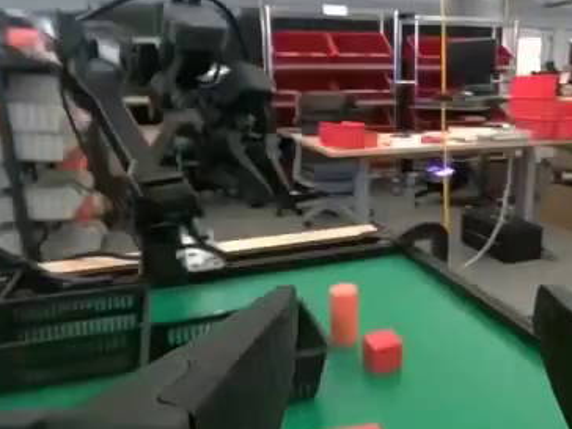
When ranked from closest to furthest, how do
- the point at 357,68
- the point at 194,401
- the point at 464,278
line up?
the point at 194,401 → the point at 464,278 → the point at 357,68

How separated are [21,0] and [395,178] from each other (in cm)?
320.7

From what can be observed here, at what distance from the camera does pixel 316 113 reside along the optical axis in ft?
9.735

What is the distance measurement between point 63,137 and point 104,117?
191.8 cm

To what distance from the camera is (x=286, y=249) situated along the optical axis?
0.782 m

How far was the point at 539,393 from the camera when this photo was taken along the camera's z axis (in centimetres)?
40.5

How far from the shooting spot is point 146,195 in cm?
67.6

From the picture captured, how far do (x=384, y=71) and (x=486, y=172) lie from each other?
1227mm

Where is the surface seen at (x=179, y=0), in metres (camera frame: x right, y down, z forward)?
(-0.106, -0.219, 0.546)

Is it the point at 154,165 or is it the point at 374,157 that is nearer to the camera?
the point at 154,165

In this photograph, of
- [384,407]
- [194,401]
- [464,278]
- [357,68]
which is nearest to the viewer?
[194,401]

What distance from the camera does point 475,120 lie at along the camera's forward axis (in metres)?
3.664

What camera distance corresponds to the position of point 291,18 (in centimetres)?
421.7

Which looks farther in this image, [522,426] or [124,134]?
[124,134]

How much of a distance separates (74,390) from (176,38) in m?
0.349

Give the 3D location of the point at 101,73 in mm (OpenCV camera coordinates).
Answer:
(-248, -193, 742)

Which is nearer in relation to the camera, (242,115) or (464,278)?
(242,115)

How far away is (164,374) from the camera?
69 millimetres

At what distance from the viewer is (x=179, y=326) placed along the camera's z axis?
0.502m

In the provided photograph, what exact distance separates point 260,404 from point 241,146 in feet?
1.510

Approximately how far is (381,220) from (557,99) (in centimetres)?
147.0

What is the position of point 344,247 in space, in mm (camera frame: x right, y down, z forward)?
(94, 52, 800)

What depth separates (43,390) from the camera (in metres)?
0.493
